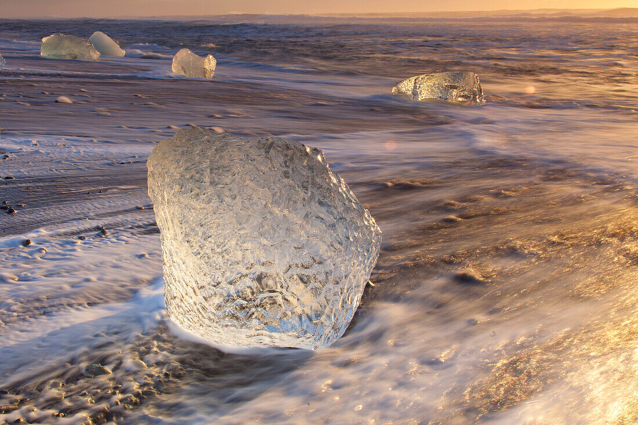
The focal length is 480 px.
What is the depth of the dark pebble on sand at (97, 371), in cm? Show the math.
Edges: (84, 374), (109, 369)
Physical size ≈ 7.5 cm
Apparent size = √((109 - 84)² + (374 - 369)²) = 25 px
Distance = focal length × physical size / apparent size = 480 × 7.5 / 25 = 144.0 cm
